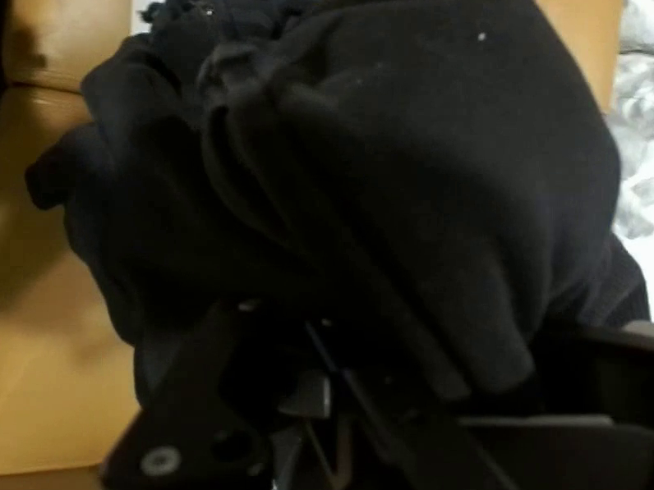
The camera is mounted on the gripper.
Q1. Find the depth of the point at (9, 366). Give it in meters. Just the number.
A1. 0.902

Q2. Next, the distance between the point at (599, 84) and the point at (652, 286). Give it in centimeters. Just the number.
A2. 46.4

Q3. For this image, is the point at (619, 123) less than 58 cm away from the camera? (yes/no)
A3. no

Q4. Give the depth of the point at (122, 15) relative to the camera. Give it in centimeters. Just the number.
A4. 93.0

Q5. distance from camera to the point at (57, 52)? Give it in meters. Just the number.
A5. 0.912

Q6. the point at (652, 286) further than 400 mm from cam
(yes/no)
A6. yes

